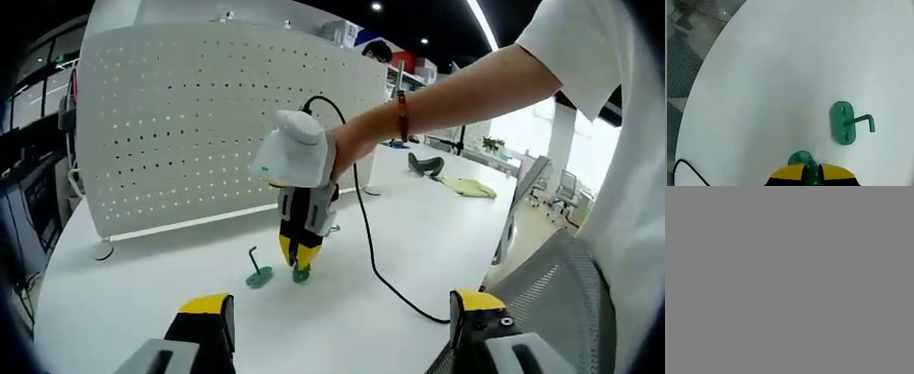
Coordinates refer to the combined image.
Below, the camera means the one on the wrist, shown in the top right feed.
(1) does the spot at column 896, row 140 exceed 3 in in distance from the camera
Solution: Yes
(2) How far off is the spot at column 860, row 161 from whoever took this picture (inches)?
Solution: 4.6 in
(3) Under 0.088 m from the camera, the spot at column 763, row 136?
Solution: No
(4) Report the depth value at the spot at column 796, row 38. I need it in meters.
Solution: 0.179 m
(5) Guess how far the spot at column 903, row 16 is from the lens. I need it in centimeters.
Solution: 16.0 cm
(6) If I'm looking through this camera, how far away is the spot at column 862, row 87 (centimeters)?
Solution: 14.0 cm
